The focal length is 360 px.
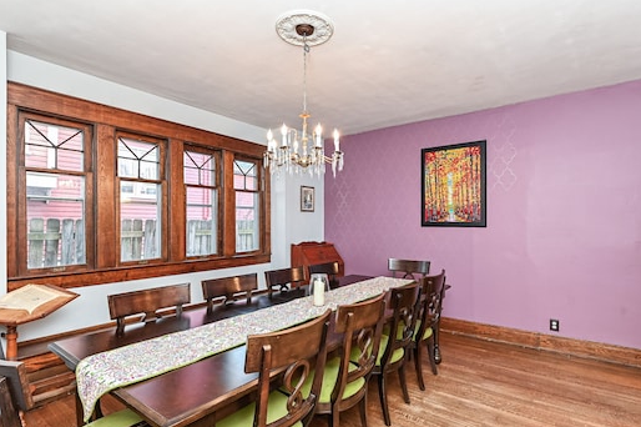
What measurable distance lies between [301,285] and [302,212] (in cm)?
177

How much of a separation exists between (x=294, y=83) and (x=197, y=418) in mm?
2818

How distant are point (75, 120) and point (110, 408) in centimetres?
236

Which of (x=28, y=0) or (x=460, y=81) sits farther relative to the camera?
(x=460, y=81)

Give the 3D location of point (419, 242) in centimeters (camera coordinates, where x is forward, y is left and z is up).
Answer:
(445, -126, -37)

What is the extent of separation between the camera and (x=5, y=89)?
2.59 metres

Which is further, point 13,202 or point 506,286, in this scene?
point 506,286

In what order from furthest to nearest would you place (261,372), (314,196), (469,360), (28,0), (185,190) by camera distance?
1. (314,196)
2. (185,190)
3. (469,360)
4. (28,0)
5. (261,372)

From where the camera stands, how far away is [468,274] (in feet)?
13.3

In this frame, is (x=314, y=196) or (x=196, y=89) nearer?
(x=196, y=89)

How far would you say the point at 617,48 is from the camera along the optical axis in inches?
100

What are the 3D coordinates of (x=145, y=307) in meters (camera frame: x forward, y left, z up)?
(2.23, 1.08, -0.58)

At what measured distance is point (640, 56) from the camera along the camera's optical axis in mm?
2663

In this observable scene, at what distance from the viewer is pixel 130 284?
345 centimetres

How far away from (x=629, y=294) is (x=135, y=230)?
474 cm

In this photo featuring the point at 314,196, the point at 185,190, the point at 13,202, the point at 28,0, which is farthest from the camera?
the point at 314,196

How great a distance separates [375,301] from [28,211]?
9.55ft

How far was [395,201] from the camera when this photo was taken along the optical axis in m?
4.69

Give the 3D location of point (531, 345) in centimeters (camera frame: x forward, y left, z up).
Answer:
(359, -221, -137)

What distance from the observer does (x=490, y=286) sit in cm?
390

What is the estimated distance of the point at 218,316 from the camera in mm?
2245

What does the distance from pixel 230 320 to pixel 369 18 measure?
79.7 inches

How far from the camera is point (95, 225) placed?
10.8ft
